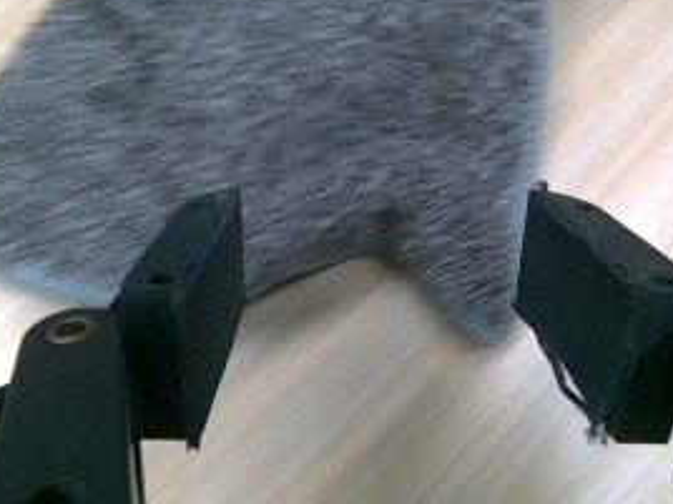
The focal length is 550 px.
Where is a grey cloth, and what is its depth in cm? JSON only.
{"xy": [282, 48], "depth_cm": 16.3}
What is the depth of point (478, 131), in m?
0.150
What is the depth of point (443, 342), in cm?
13.2
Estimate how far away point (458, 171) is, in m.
0.146
